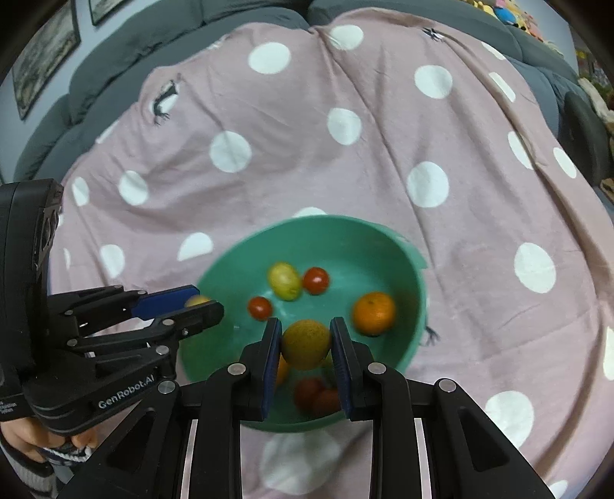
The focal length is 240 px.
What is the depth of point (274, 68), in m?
0.276
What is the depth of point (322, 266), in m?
0.270
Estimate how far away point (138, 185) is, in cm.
33.2
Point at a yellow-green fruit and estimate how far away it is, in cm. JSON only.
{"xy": [306, 342], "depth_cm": 10.5}
